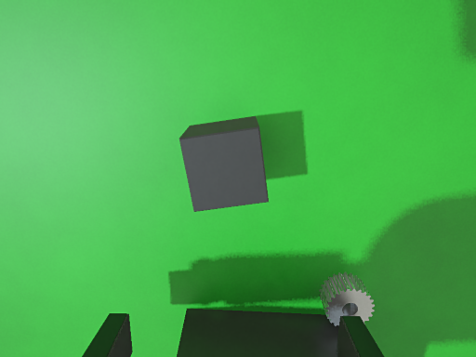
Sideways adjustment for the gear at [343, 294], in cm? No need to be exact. Right: 5 cm.
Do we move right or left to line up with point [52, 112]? Left.
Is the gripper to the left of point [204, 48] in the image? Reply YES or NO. NO.
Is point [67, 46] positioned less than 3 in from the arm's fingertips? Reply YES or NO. NO.
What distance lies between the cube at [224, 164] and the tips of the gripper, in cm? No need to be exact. 7 cm.
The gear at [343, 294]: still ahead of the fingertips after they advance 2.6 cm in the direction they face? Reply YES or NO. NO.
